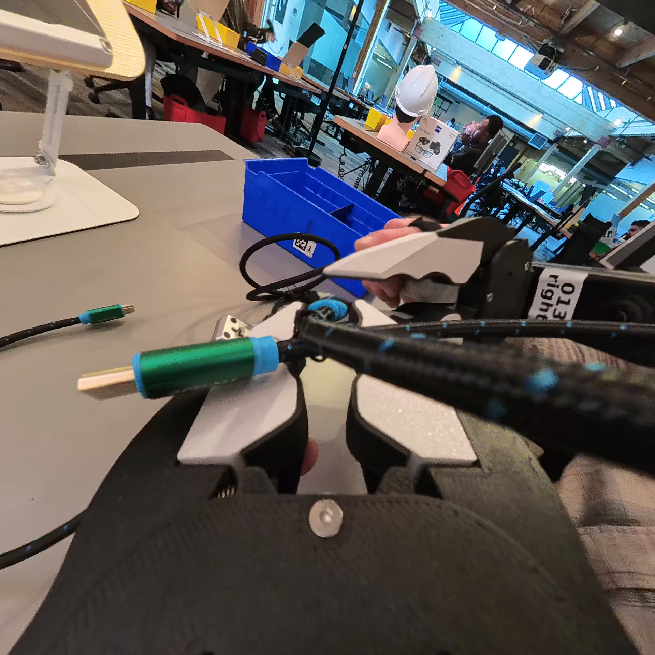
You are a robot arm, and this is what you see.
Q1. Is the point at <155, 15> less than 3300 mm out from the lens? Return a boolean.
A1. true

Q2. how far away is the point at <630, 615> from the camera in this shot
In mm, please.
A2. 157 mm or so.

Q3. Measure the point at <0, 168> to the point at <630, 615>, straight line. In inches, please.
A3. ~28.3 in

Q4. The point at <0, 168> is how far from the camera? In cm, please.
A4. Depth: 34.8 cm.

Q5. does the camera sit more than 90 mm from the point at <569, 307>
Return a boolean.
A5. true

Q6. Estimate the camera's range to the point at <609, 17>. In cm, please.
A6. I'd say 384.8 cm.

